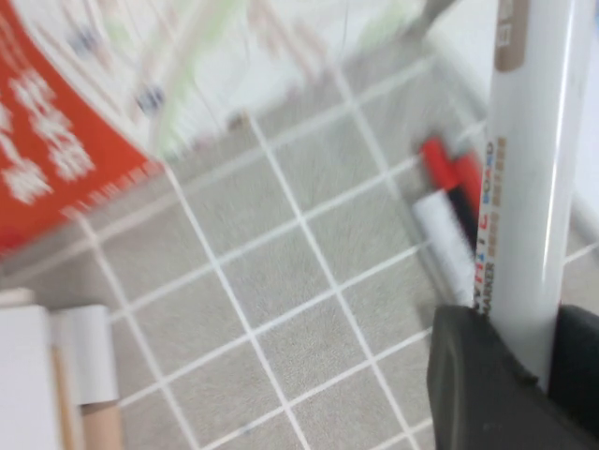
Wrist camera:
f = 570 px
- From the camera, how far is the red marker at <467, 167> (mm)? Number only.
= 282
